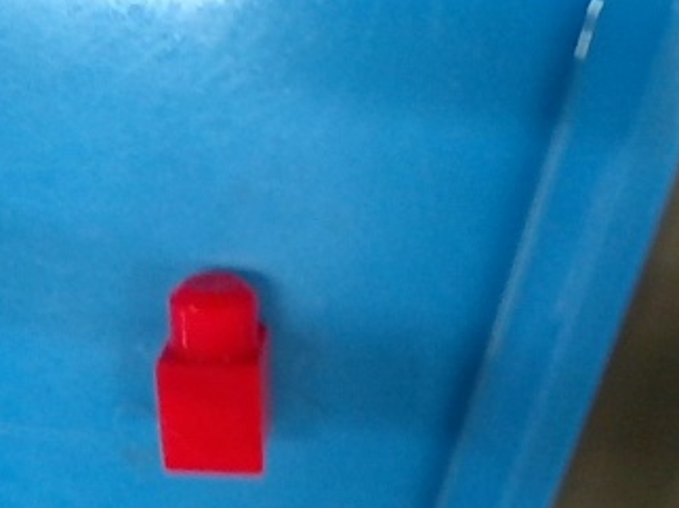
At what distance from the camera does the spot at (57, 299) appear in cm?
25.9
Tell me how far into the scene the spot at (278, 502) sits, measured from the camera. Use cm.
28.2
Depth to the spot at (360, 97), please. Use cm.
24.0
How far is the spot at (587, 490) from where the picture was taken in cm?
27.8
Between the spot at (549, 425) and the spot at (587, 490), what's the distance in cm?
5.3
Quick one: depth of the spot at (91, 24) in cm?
23.4
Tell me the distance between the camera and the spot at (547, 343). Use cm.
23.9
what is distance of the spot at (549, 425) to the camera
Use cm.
24.1
